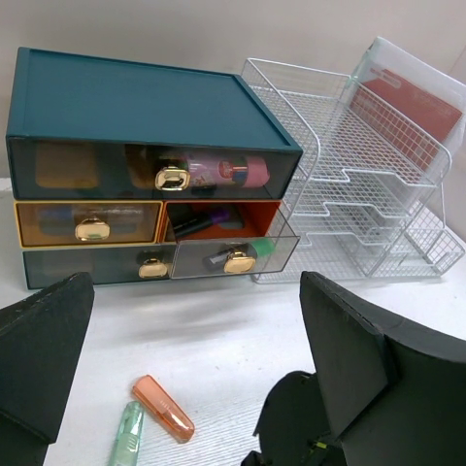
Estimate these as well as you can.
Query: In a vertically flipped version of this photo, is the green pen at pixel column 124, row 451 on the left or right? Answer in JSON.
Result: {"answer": "left"}
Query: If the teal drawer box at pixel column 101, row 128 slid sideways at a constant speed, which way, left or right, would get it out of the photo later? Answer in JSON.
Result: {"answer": "right"}
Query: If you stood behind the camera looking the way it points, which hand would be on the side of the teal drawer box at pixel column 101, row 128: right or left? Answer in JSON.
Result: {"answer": "left"}
